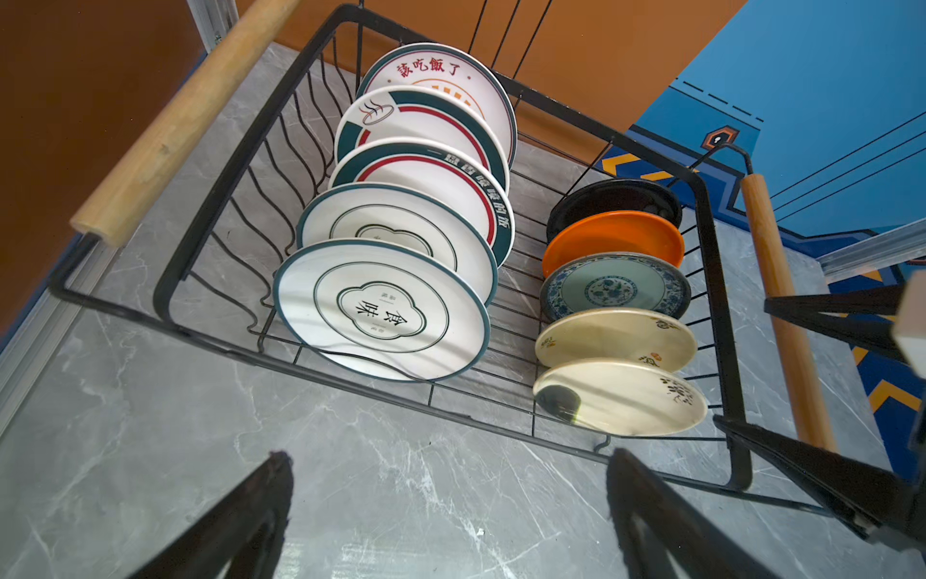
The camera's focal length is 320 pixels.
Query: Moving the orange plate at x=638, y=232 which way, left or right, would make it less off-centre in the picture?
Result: left
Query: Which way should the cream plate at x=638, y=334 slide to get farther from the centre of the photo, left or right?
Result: right
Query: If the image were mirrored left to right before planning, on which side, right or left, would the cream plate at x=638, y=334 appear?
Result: left
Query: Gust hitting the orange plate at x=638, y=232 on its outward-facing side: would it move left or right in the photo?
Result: left
